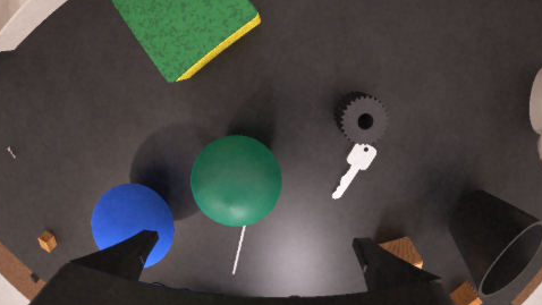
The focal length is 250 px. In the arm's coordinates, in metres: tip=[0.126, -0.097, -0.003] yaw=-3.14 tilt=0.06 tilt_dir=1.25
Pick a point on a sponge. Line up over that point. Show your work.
Sponge: at (177, 1)
Spot straight below the gripper: (256, 220)
Gap right in the image ≈ -0.046 m
Gap up in the image ≈ 0.123 m
Image right, in the arm's axes = (cos(yaw), sin(yaw)) = (cos(-3.14), sin(-3.14)) = (-1.000, -0.002)
Image up, in the arm's axes = (-sin(yaw), cos(yaw)) = (0.002, -1.000)
Move = gap right · image right + gap up · image up = -0.046 · (-1.000, -0.002) + 0.123 · (0.002, -1.000) = (0.046, -0.123) m
Goal = tip + move = (0.126, -0.097) + (0.046, -0.123) = (0.172, -0.220) m
Distance to move = √(0.046² + (-0.123)²) = 0.131 m
Lined up before the move (within 0.02 m)? 0.131 ≥ 0.02, so no
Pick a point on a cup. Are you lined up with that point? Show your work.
Cup: at (490, 235)
Spot straight below the gripper: (256, 220)
Gap right in the image ≈ 0.179 m
Gap up in the image ≈ -0.022 m
Image right, in the arm's axes = (cos(yaw), sin(yaw)) = (cos(-3.14), sin(-3.14)) = (-1.000, -0.002)
Image up, in the arm's axes = (-sin(yaw), cos(yaw)) = (0.002, -1.000)
Move = gap right · image right + gap up · image up = 0.179 · (-1.000, -0.002) + (-0.022) · (0.002, -1.000) = (-0.179, 0.022) m
Goal = tip + move = (0.126, -0.097) + (-0.179, 0.022) = (-0.053, -0.075) m
Distance to move = √((-0.179)² + 0.022²) = 0.180 m
Lined up (within 0.02 m)? 0.180 ≥ 0.02, so no
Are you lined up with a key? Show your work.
Key: at (356, 163)
Spot straight below the gripper: (256, 220)
Gap right in the image ≈ 0.069 m
Gap up in the image ≈ 0.017 m
Image right, in the arm's axes = (cos(yaw), sin(yaw)) = (cos(-3.14), sin(-3.14)) = (-1.000, -0.002)
Image up, in the arm's axes = (-sin(yaw), cos(yaw)) = (0.002, -1.000)
Move = gap right · image right + gap up · image up = 0.069 · (-1.000, -0.002) + 0.017 · (0.002, -1.000) = (-0.069, -0.017) m
Goal = tip + move = (0.126, -0.097) + (-0.069, -0.017) = (0.057, -0.114) m
Distance to move = √((-0.069)² + (-0.017)²) = 0.071 m
Lined up (within 0.02 m)? 0.071 ≥ 0.02, so no
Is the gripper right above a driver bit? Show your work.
Driver bit: at (238, 248)
Spot straight below the gripper: (256, 220)
Gap right in the image ≈ -0.021 m
Gap up in the image ≈ -0.067 m
Image right, in the arm's axes = (cos(yaw), sin(yaw)) = (cos(-3.14), sin(-3.14)) = (-1.000, -0.002)
Image up, in the arm's axes = (-sin(yaw), cos(yaw)) = (0.002, -1.000)
Move = gap right · image right + gap up · image up = -0.021 · (-1.000, -0.002) + (-0.067) · (0.002, -1.000) = (0.021, 0.067) m
Goal = tip + move = (0.126, -0.097) + (0.021, 0.067) = (0.147, -0.030) m
Distance to move = √(0.021² + 0.067²) = 0.070 m
Lined up (within 0.02 m)? 0.070 ≥ 0.02, so no
